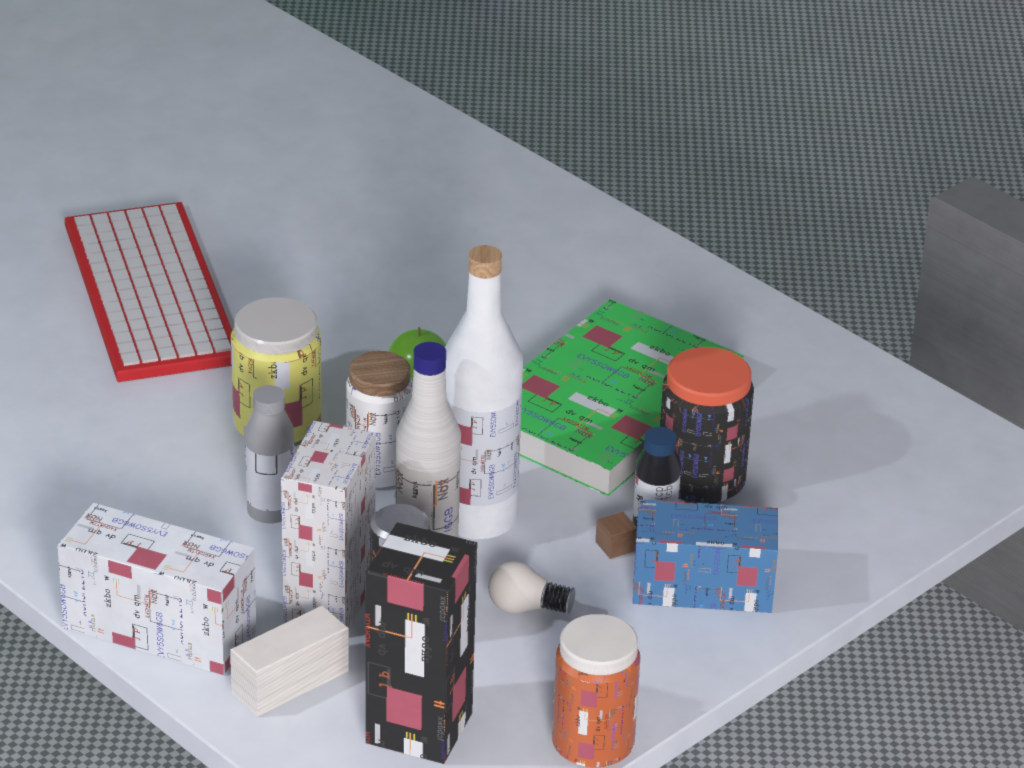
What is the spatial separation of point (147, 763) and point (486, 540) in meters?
1.226

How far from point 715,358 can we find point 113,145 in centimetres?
87.6

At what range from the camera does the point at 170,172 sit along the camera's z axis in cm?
355.9

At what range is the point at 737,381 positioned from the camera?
303.5 centimetres

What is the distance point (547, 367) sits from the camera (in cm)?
321.9

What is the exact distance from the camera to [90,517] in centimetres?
289.2

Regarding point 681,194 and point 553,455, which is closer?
point 553,455

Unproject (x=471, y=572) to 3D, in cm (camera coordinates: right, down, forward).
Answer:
(-3.5, 16.2, 272.8)

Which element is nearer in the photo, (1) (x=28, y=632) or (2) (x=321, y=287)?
(2) (x=321, y=287)

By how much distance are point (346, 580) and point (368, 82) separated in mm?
1002

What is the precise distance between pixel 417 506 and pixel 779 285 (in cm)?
219.4

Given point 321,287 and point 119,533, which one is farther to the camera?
point 321,287

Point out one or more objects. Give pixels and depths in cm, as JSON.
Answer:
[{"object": "bulb", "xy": [527, 590], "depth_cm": 292.5}, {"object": "jar", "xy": [379, 404], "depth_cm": 303.5}]

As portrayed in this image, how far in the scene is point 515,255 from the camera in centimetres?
344.2

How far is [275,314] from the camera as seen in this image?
3.116 meters

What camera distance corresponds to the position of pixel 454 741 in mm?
2800

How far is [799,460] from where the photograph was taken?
3.158 meters

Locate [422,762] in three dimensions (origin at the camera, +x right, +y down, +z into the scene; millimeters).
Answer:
(-78, 331, 2785)
